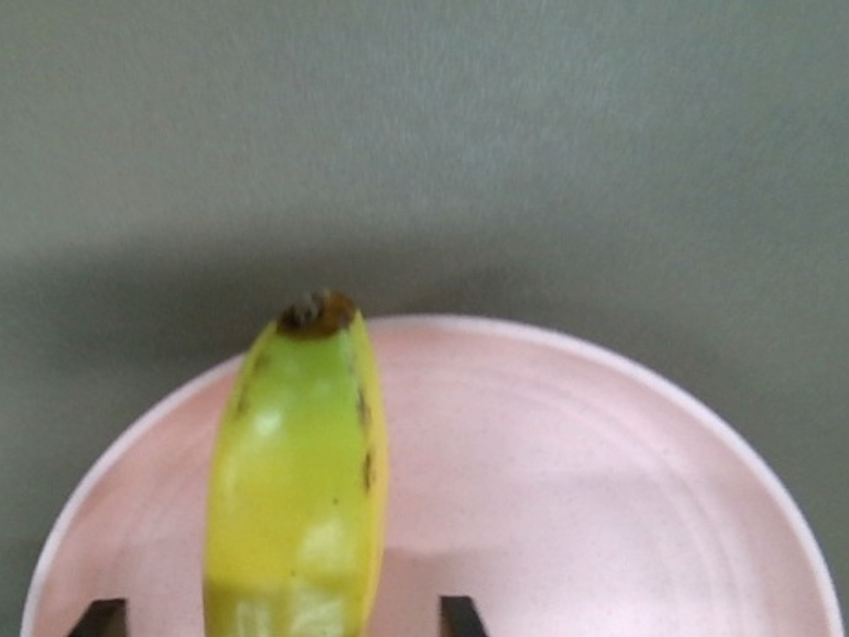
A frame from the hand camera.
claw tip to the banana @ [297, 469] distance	0.053 m
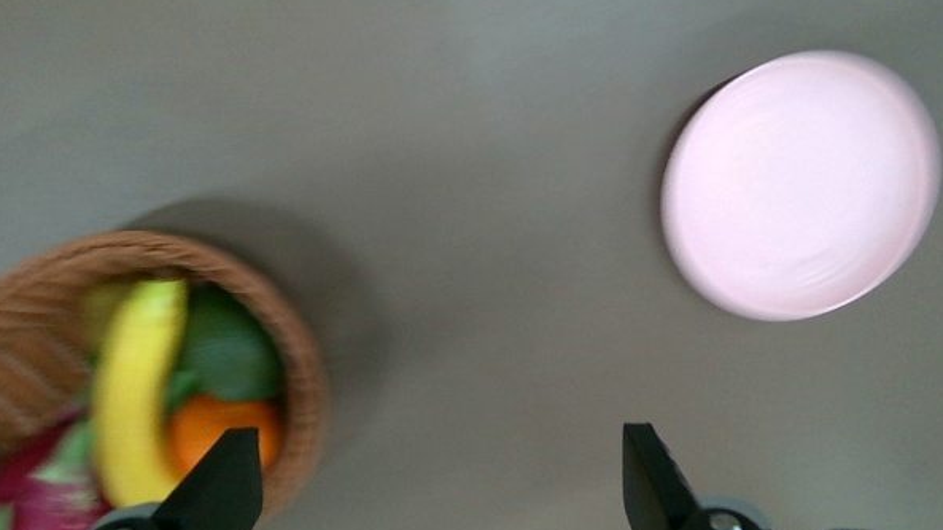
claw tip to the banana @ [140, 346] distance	0.320 m
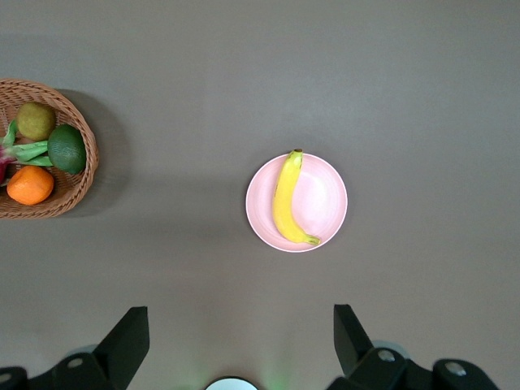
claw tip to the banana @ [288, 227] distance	0.449 m
